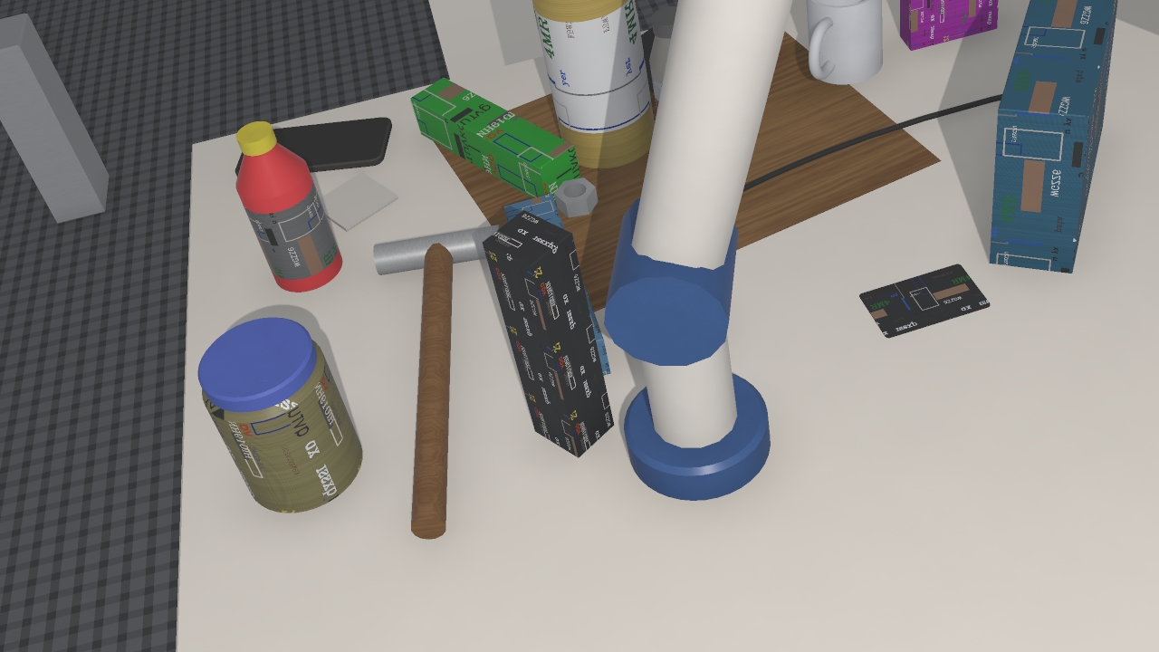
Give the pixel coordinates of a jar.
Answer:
[280,414]

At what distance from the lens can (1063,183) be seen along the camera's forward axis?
1.00m

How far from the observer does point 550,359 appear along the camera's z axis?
3.065 feet

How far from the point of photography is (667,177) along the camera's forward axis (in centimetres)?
78.7

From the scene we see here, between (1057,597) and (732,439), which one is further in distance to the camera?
(732,439)

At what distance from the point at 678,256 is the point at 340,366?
15.62 inches

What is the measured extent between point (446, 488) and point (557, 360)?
0.13 metres

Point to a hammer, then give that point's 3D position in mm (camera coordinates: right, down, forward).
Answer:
(433, 360), at (-114, 27, 1064)

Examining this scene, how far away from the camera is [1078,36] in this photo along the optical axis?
1023 millimetres

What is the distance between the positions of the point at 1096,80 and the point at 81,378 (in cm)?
186.6

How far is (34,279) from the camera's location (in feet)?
8.48

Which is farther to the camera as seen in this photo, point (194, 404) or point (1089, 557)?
point (194, 404)

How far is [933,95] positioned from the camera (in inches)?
49.11

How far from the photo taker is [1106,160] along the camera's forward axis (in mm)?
1143

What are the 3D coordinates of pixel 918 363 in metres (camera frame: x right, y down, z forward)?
(0.252, 0.028, 1.014)

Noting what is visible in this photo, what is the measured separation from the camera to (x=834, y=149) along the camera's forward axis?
1.21 meters

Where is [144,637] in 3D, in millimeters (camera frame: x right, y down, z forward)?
(-616, 441, 1929)

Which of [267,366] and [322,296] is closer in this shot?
[267,366]

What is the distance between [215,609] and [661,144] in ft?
1.52
